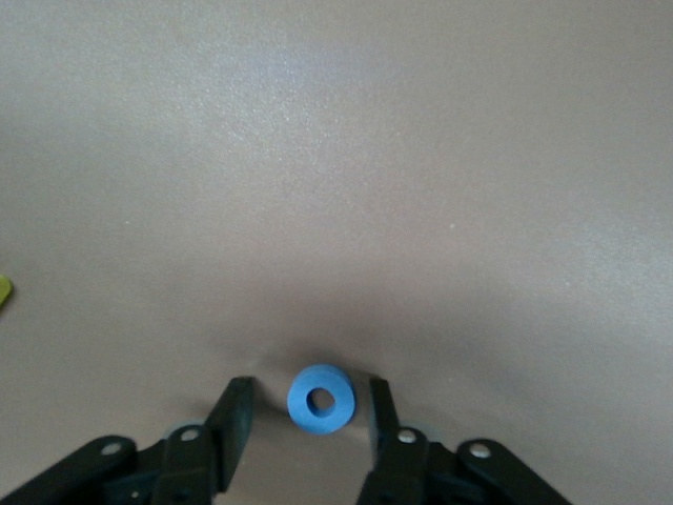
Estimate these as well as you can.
Question: For this image, determine the depth of the point at (81,61). Reply in plain English.
Answer: About 0.150 metres.

Question: What depth does the camera see the point at (536,301) at? Reply in plain English.
Answer: It's 0.154 metres away.

Question: The point at (292,100) is how far from the camera? Reply in plain English.
Answer: About 0.150 metres.

Question: Need depth of the point at (583,405) from the camera. Reply in plain English.
Answer: The depth is 0.157 metres.

Question: The point at (248,130) and the point at (110,101): distance? Reply in plain English.
Answer: My estimate is 0.053 metres.

Question: Quick one: depth of the point at (110,101)? Reply in plain English.
Answer: Roughly 0.151 metres from the viewpoint.

Question: How far back from the lens is the point at (248,130)? Reply in plain English.
Answer: It's 0.151 metres away.

